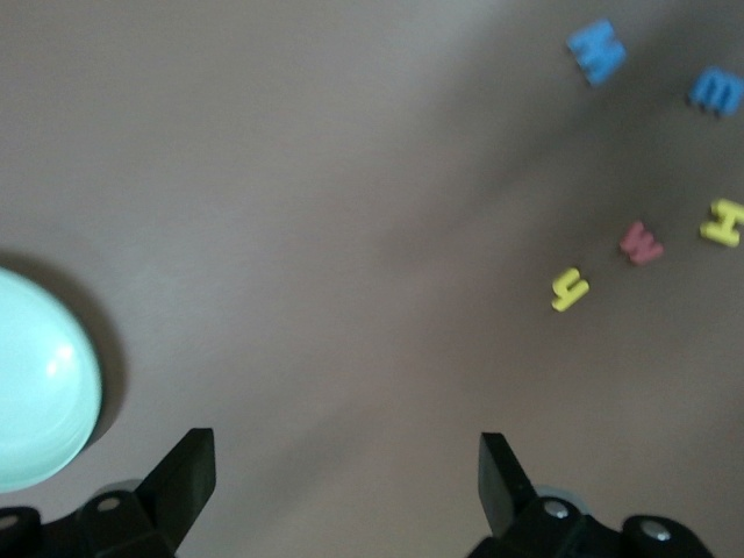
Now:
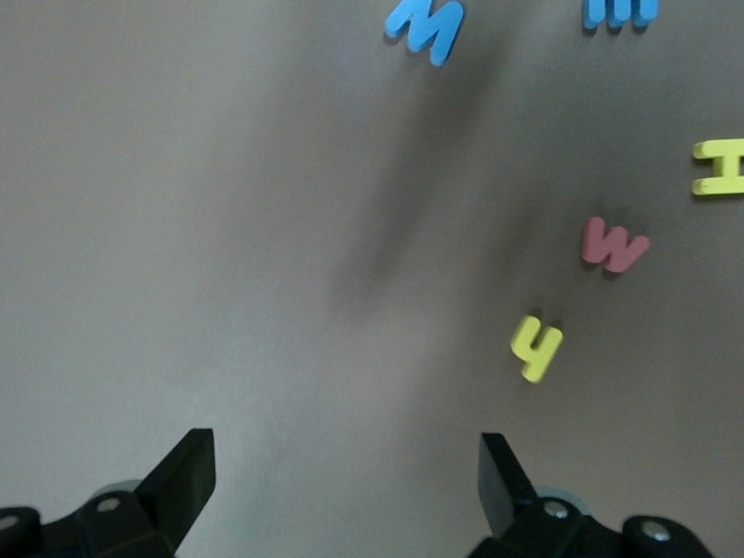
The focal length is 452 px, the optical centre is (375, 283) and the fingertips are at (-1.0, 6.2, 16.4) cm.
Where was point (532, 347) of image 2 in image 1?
[567, 288]
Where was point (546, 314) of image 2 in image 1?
[583, 271]
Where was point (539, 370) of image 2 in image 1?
[566, 304]
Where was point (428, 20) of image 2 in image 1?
[599, 48]
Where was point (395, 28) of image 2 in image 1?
[575, 43]
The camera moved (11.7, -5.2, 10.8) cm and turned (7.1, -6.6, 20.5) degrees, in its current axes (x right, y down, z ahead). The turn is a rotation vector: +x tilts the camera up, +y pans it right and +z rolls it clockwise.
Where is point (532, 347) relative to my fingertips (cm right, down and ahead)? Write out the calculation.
Match in image 1: (567, 288)
Lens distortion: small
With the camera's turn undone = (567, 288) rotated by (-7.1, 6.6, -20.5) degrees = (630, 264)
Shift in x = 630 - 532 = 98 px
Pixels from centre = 630 - 375 = 255 px
Depth = (focal length · move right - pixels from centre · move ahead) / shift = (452 · 11.7 - 255 · 10.8) / 98 = (5288.4 - 2754) / 98 = 2534.4 / 98 = 25.9 cm
Right of the camera = (x - centre x) · depth / focal length = (532 - 375) · 25.9 / 452 = 9.0 cm
Down from the camera = (y - centre y) · depth / focal length = (347 - 283) · 25.9 / 452 = 3.7 cm
From the fingertips = (right, down, depth) - fingertips = (9.0, 3.7, 25.9) - (-1.0, 6.2, 16.4) = (10.0, -2.5, 9.5) cm
Would closing now pinch that exact spot? no
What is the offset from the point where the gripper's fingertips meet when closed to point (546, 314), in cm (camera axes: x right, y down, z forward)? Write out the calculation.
Match in image 1: (583, 271)
Lens distortion: small
With the camera's turn undone = (583, 271) rotated by (-7.1, 6.6, -20.5) degrees = (639, 241)
Shift in x = 639 - 546 = 93 px
Pixels from centre = 639 - 375 = 264 px
Depth = (focal length · move right - pixels from centre · move ahead) / shift = (452 · 11.7 - 264 · 10.8) / 93 = (5288.4 - 2851.2) / 93 = 2437.2 / 93 = 26.2 cm
Right of the camera = (x - centre x) · depth / focal length = (546 - 375) · 26.2 / 452 = 9.9 cm
Down from the camera = (y - centre y) · depth / focal length = (314 - 283) · 26.2 / 452 = 1.8 cm
From the fingertips = (right, down, depth) - fingertips = (9.9, 1.8, 26.2) - (-1.0, 6.2, 16.4) = (10.9, -4.4, 9.8) cm
Would closing now pinch that exact spot? no
